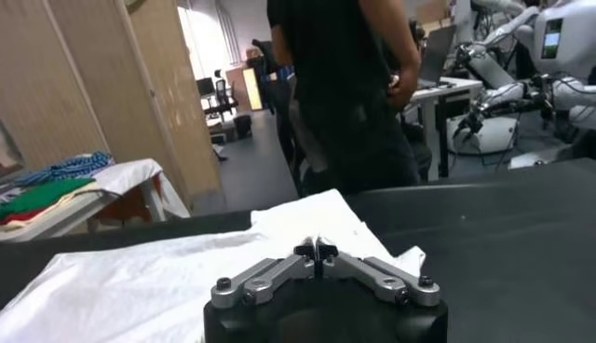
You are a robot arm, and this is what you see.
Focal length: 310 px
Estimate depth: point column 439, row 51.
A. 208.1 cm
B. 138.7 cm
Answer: B.
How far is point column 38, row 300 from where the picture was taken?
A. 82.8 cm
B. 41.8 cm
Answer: B.
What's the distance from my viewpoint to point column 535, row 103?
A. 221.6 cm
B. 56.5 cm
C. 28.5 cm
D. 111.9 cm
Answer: D.
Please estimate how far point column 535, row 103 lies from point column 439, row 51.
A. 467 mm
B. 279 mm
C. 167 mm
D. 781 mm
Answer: A.
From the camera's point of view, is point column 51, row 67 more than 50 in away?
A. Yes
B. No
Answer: A.
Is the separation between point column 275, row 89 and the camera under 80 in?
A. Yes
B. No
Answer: A.
